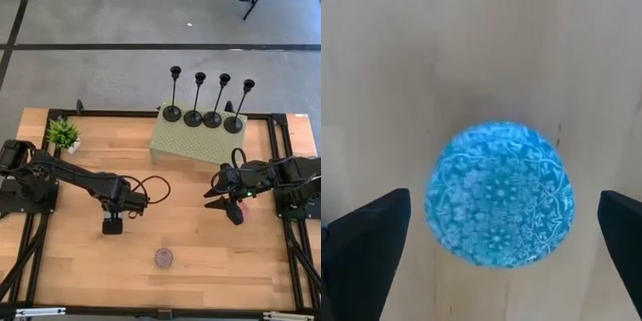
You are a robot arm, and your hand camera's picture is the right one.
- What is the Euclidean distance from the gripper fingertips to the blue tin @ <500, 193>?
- 4 millimetres
